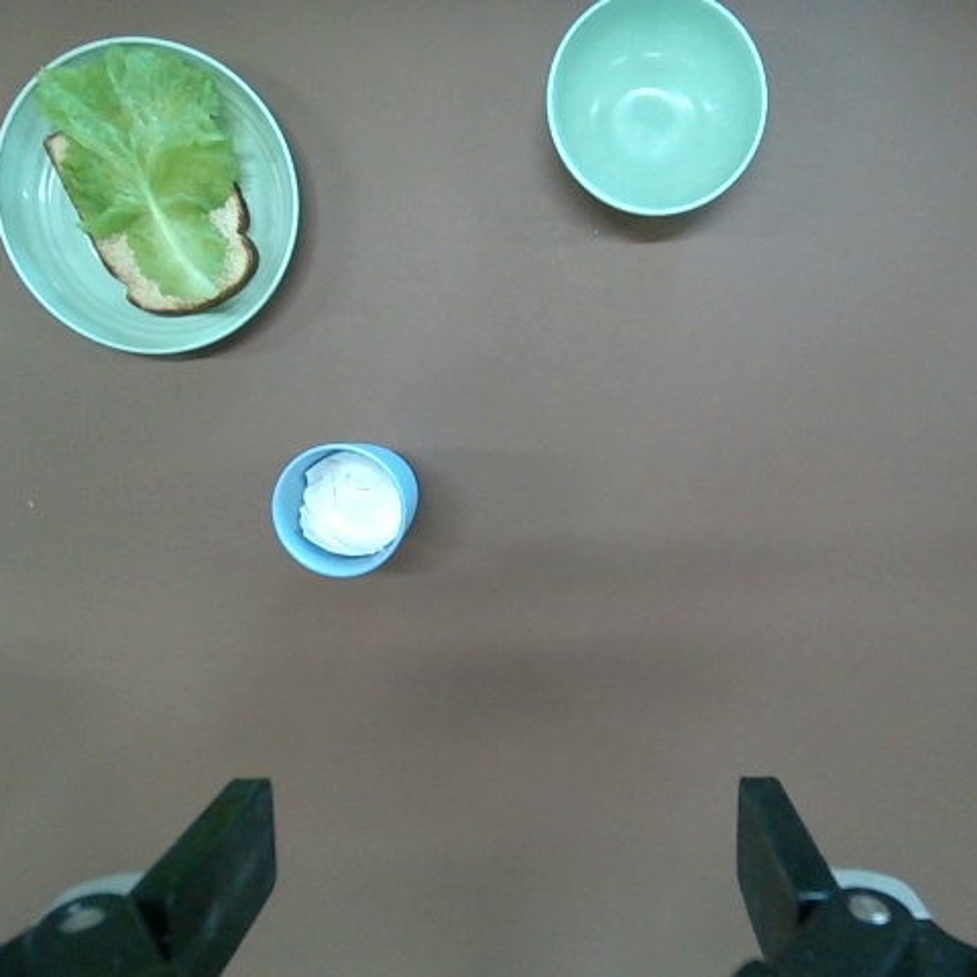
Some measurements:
> I need to know whether the sky-blue cup at (288,499) is less than 590 millimeters from the hand's fingertips.
yes
